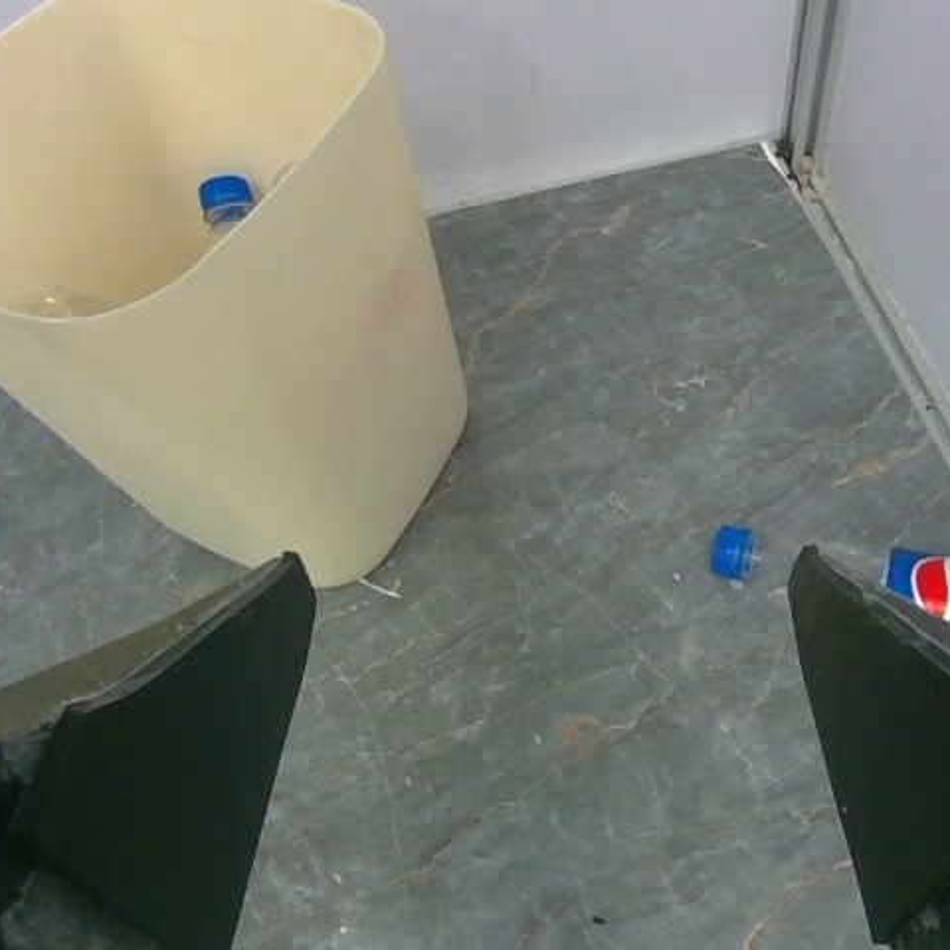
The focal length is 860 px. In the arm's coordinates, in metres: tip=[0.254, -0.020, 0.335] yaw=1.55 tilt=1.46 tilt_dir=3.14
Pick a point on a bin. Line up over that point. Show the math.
Bin: pixel (256, 394)
Where the gripper would land: (635, 869)
Offset right in the picture: about -0.143 m
Offset up in the picture: about 0.158 m
Picture right, in the arm's axes = (cos(yaw), sin(yaw)) = (cos(1.55), sin(1.55)) = (0.021, 1.000)
Picture up, in the arm's axes = (-sin(yaw), cos(yaw)) = (-1.000, 0.021)
Move = offset right * picture right + offset up * picture up = -0.143 * (0.021, 1.000) + 0.158 * (-1.000, 0.021) = (-0.161, -0.140) m
Goal = tip + move = (0.254, -0.020) + (-0.161, -0.140) = (0.093, -0.160) m
Length of the move = sqrt((-0.161)^2 + (-0.140)^2) = 0.213 m
Lined up already (within 0.02 m)? 0.213 >= 0.02, so no
